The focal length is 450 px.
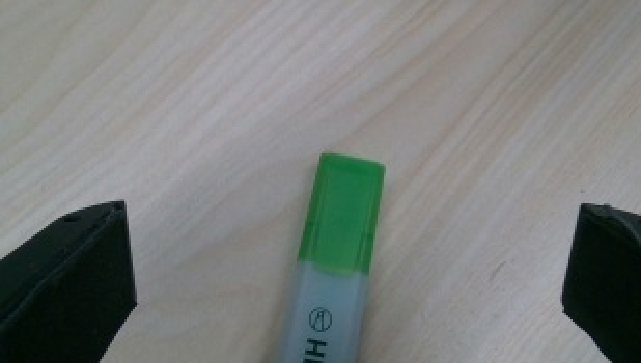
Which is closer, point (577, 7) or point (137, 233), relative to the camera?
point (137, 233)

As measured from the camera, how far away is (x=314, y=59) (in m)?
0.187

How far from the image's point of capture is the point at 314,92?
0.596ft

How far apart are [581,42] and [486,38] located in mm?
42

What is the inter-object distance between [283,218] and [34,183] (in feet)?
0.307

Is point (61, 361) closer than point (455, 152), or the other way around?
point (61, 361)

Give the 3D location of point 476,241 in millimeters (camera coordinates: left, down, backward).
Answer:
(-56, 22, -164)

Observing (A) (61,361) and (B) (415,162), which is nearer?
(A) (61,361)

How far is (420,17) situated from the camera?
0.197 m

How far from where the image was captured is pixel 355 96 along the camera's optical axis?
0.597 feet

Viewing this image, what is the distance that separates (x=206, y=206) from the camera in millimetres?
163

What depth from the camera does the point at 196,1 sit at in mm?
195

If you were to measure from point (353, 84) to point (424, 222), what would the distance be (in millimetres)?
63

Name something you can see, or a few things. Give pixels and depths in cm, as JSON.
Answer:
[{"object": "highlighter", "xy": [330, 310], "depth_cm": 13.8}]

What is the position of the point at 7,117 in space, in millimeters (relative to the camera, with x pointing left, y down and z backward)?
(122, -25, -172)

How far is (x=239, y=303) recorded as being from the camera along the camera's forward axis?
0.152 meters

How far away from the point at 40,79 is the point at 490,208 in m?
0.183

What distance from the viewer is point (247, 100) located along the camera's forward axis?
0.588 feet
